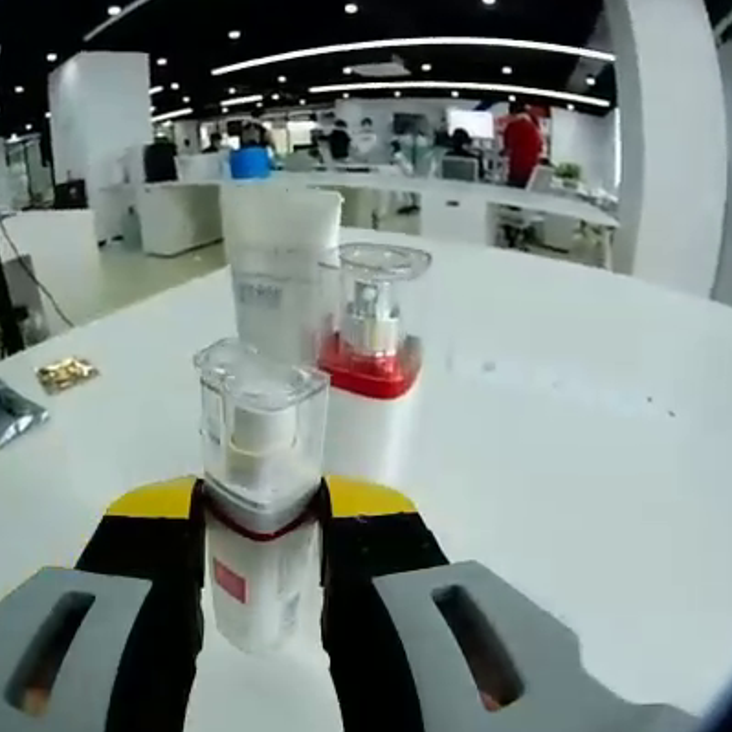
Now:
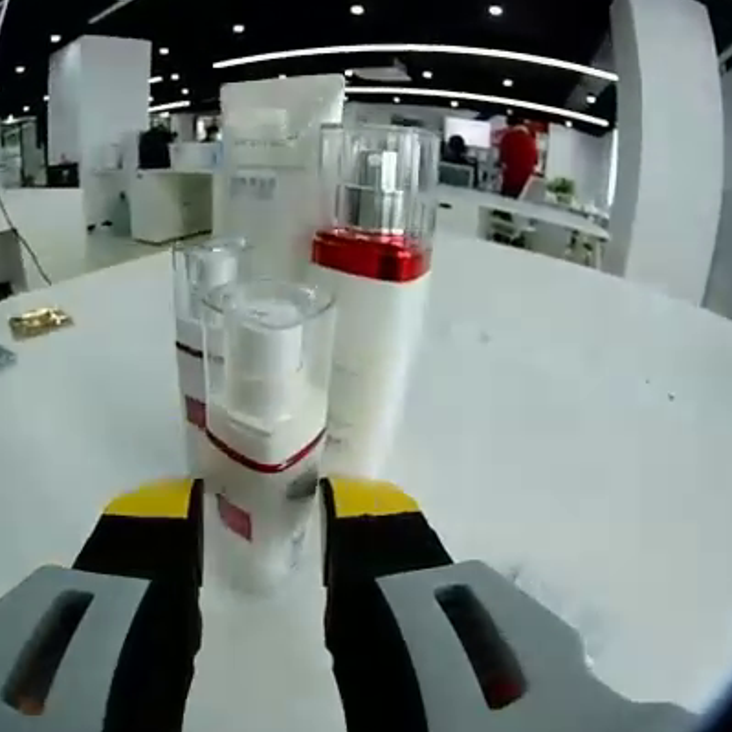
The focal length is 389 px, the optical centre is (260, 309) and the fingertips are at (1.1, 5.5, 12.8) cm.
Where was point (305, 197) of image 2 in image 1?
[308, 305]
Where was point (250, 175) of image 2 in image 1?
[258, 283]
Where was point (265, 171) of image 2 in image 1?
[271, 281]
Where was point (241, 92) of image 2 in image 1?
[244, 201]
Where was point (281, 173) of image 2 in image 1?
[285, 284]
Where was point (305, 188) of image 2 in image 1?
[307, 297]
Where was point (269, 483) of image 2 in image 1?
[263, 548]
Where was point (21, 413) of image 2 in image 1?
[62, 471]
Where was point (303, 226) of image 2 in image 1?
[308, 334]
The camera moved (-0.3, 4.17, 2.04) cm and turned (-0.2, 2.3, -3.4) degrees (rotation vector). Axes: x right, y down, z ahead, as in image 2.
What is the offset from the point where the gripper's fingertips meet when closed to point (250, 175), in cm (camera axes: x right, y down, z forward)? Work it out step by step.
In image 1: (258, 283)
Lens distortion: small
Corrected for the turn = (258, 283) rotated by (0.2, -2.3, 3.4) degrees = (244, 281)
Shift in y = 281 - 175 = 106 px
Pixels from centre = 281 - 309 = -28 px
Depth = (focal length * move down - pixels from centre * move ahead) / shift = (389 * 4.17 - (-28) * 2.04) / 106 = (1622.13 - (-57.12)) / 106 = 1679.25 / 106 = 15.8 cm
Right of the camera: about -0.4 cm
Down from the camera: about -5.7 cm
From the fingertips = (right, down, depth) - fingertips = (-0.4, -5.7, 15.8) - (1.1, 5.5, 12.8) = (-1.5, -11.2, 3.0) cm
Between the fingers? no
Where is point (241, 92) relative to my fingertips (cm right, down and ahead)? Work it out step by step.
In image 1: (244, 201)
Lens distortion: too large to triangulate
Depth by eye: about 14.4 cm
Right of the camera: about -0.8 cm
Down from the camera: about -9.1 cm
From the fingertips = (right, down, depth) - fingertips = (-0.8, -9.1, 14.4) - (1.1, 5.5, 12.8) = (-1.9, -14.6, 1.6) cm
Between the fingers? no
